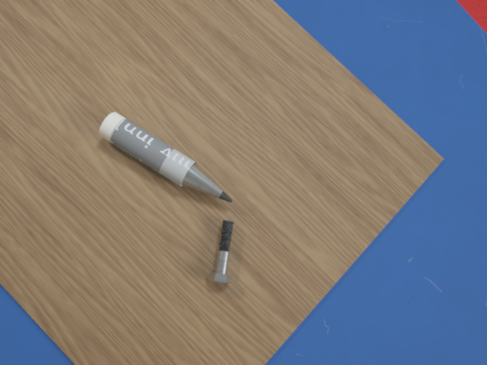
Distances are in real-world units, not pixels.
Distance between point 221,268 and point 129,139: 10.1 cm
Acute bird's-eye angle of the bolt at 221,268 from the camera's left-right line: 82°
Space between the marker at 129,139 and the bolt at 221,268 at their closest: 1.2 cm
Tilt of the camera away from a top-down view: 16°
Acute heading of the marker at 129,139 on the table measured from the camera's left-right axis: 31°
